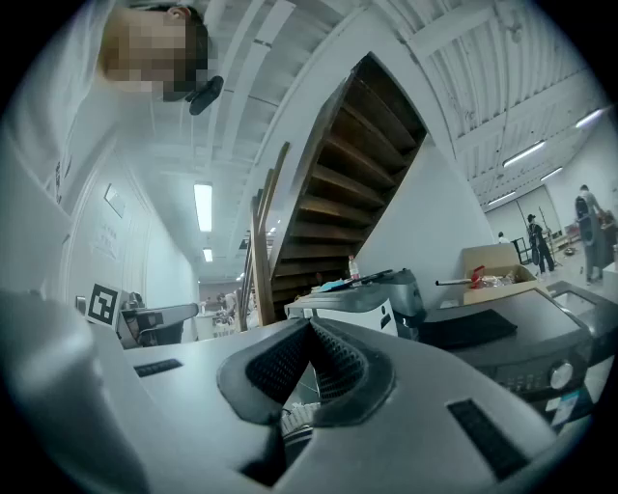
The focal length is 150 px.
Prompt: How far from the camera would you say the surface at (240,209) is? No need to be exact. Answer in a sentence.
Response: The surface at (240,209) appears at a camera distance of 2.2 meters.

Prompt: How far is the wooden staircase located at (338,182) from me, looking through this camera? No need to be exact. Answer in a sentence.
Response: The z-distance from the camera to the wooden staircase located at (338,182) is 1.2 meters.

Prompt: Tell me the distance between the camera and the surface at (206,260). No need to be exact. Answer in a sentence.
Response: The camera sees the surface at (206,260) at a depth of 3.4 meters.

